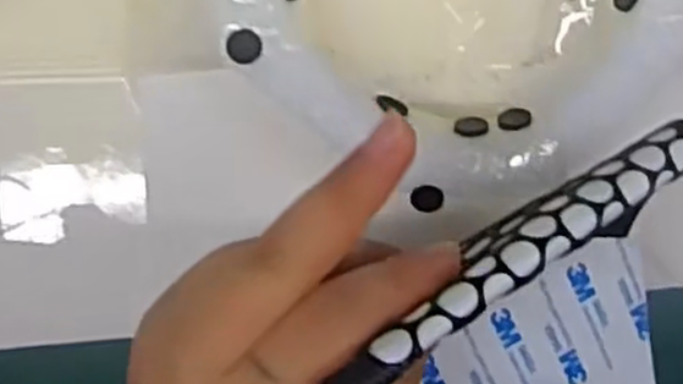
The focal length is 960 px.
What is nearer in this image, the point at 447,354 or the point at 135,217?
the point at 447,354

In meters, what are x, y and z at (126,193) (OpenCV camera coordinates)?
(-0.068, 0.001, 0.329)

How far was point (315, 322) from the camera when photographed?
0.221 meters

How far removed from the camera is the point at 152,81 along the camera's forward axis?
32.0cm

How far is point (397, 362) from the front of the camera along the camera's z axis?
8.31 inches

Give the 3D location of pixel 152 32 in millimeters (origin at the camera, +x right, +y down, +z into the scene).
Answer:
(-58, -50, 323)

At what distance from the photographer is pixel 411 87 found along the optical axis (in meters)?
0.323

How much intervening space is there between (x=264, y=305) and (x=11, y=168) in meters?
0.140

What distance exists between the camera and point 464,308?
21.8cm

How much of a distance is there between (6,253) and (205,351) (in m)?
0.128

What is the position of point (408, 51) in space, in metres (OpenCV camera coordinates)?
(0.023, -0.046, 0.323)

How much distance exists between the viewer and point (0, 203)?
329 millimetres

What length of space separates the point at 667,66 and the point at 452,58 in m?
0.072

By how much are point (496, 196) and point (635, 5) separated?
0.072m

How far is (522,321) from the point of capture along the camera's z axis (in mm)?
293

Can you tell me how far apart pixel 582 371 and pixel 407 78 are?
0.112 meters

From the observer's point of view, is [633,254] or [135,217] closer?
[633,254]

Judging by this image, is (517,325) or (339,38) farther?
(339,38)

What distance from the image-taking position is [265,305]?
22.3 cm

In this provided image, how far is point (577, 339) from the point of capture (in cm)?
29.5

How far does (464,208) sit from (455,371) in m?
0.051
